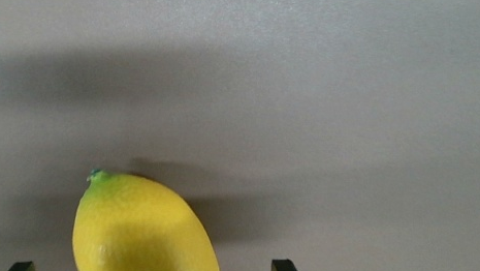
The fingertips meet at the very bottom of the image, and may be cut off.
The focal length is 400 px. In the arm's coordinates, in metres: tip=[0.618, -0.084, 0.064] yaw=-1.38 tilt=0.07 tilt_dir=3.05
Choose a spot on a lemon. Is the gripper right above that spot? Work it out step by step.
Lemon: at (142, 248)
Going straight down, the gripper lands at: (157, 246)
Gap right in the image ~ -0.006 m
Gap up in the image ~ -0.001 m
Image right, in the arm's axes = (cos(yaw), sin(yaw)) = (cos(-1.38), sin(-1.38)) = (0.190, -0.982)
Image up, in the arm's axes = (-sin(yaw), cos(yaw)) = (0.982, 0.190)
Move = gap right * image right + gap up * image up = -0.006 * (0.190, -0.982) + (-0.001) * (0.982, 0.190) = (-0.002, 0.006) m
New position = tip + move = (0.618, -0.084) + (-0.002, 0.006) = (0.616, -0.078) m
Length of the move = sqrt((-0.002)**2 + 0.006**2) = 0.006 m
Lined up (within 0.02 m)? 0.006 < 0.02, so yes
